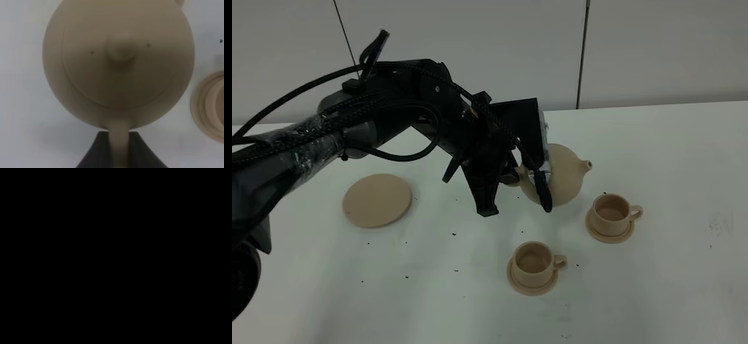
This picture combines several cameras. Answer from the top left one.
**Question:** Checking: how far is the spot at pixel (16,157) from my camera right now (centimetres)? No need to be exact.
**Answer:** 26 cm

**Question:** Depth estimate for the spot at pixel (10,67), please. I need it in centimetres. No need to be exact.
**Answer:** 26 cm

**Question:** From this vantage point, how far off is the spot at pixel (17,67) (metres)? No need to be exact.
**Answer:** 0.26 m

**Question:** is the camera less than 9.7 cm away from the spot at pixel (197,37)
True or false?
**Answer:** false

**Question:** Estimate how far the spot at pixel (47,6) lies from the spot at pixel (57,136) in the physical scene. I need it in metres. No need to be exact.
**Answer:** 0.15 m

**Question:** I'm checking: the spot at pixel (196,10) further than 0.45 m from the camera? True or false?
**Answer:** false

